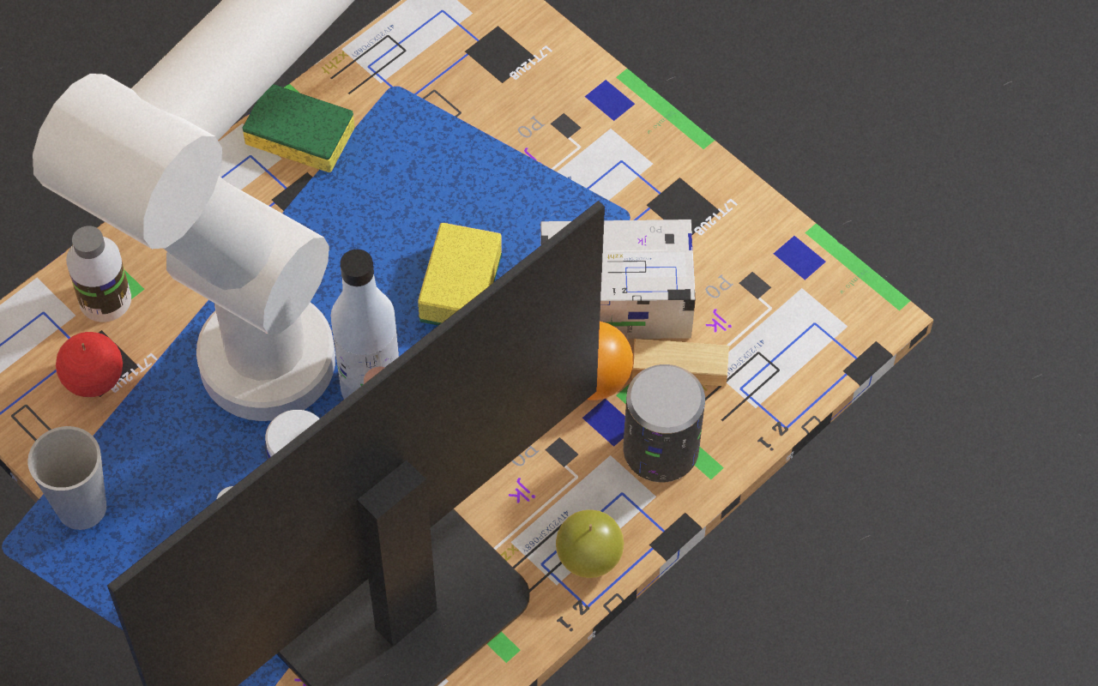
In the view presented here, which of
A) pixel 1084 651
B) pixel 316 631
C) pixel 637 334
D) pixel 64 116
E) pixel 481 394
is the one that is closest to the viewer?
pixel 64 116

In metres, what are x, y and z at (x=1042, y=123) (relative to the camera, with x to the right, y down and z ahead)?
(0.731, -0.326, 3.645)

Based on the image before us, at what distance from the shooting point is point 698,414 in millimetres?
2303

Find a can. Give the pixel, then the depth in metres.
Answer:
[663,423], 2.296 metres

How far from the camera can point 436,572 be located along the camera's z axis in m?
2.327

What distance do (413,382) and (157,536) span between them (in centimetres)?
47.7

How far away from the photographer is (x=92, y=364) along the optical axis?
2.386 m

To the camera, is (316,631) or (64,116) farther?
(316,631)

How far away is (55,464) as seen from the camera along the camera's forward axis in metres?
2.331

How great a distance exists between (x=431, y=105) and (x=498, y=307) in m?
0.644

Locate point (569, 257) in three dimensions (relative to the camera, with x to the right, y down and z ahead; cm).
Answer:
(1.7, -7.1, 204.8)

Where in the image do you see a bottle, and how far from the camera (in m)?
[98, 275], 2.405 m

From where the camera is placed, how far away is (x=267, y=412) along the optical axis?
2.399 meters

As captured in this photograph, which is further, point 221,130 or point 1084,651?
point 1084,651

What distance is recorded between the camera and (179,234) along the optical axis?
1.995 metres

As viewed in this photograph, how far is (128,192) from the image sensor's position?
6.313 ft

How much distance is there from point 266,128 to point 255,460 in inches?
14.76

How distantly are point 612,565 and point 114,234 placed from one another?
63.8 centimetres

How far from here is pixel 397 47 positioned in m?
2.649
